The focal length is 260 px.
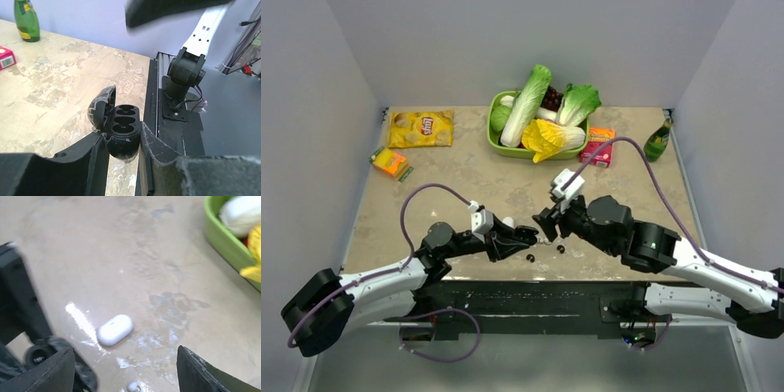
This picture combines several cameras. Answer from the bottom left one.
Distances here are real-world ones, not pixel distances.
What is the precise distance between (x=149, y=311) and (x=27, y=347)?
22.6cm

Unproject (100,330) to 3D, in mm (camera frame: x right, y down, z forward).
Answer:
(-51, 62, 431)

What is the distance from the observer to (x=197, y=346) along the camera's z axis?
44.8cm

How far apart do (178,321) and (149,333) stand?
0.059 metres

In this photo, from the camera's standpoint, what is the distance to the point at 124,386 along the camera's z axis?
40.8 cm

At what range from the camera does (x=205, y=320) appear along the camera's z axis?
47.3 cm

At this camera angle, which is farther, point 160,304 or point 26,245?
point 26,245

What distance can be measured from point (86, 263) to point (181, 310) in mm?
208

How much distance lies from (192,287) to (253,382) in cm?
20.3

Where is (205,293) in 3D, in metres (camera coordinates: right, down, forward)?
(0.146, -0.001, 0.501)

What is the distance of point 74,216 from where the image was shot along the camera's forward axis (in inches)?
22.74

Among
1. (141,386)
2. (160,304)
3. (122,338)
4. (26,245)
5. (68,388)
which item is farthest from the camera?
(26,245)

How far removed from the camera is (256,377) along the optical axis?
1.398 ft

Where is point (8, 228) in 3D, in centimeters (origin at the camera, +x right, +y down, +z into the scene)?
(-25.8, -13.6, 55.2)

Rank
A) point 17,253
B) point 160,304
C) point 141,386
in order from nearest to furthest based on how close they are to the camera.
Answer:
point 17,253 < point 141,386 < point 160,304

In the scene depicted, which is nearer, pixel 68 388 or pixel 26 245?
pixel 68 388

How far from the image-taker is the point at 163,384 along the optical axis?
1.354ft

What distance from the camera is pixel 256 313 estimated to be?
1.589 ft

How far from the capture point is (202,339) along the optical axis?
1.490 ft

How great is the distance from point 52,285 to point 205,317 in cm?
29.4

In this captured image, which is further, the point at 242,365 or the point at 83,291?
the point at 83,291

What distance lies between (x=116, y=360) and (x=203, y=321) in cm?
17.6

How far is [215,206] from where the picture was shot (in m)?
0.535
